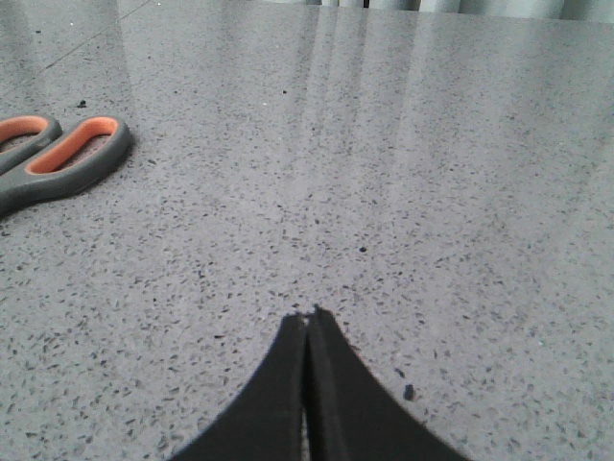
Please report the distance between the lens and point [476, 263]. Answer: Approx. 201 mm.
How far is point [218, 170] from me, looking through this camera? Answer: Approx. 252 mm.
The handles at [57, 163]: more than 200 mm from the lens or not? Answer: Yes.
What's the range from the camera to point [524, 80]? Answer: Approx. 374 mm.
